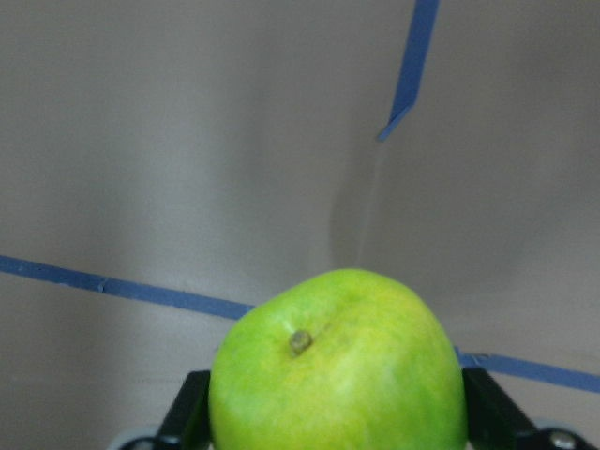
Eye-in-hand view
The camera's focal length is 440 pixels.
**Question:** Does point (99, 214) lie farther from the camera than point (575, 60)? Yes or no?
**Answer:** yes

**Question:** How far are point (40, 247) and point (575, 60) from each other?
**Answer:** approx. 27.5 centimeters

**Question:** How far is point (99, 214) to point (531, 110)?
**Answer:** approx. 21.3 centimeters

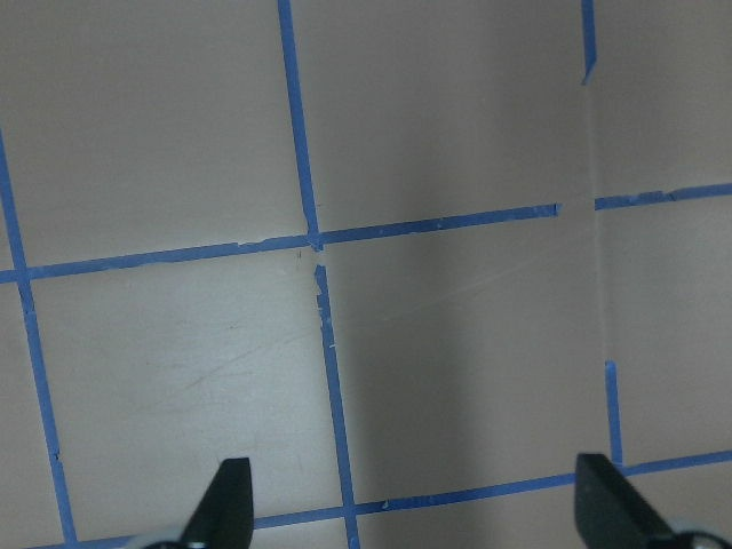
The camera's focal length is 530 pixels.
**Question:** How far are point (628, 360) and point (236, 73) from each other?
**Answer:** approx. 40.8 centimeters

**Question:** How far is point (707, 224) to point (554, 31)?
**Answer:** approx. 20.9 centimeters

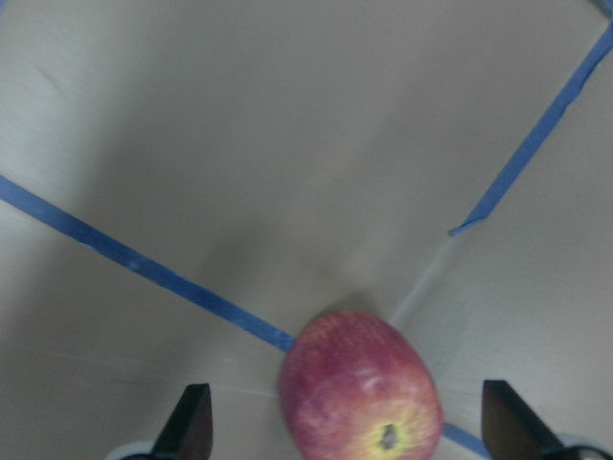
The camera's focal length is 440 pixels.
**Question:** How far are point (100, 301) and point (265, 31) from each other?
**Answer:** approx. 15.4 centimeters

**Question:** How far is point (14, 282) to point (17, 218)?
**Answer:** approx. 3.2 centimeters

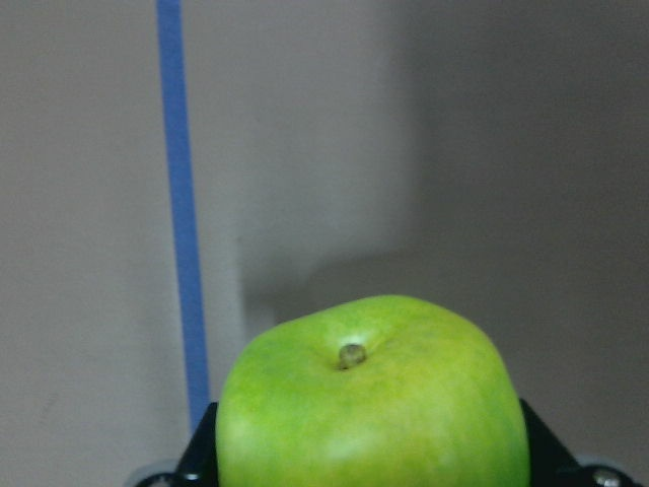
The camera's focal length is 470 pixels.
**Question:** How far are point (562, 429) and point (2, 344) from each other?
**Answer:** approx. 24.4 centimeters

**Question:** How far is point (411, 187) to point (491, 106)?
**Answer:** approx. 4.4 centimeters

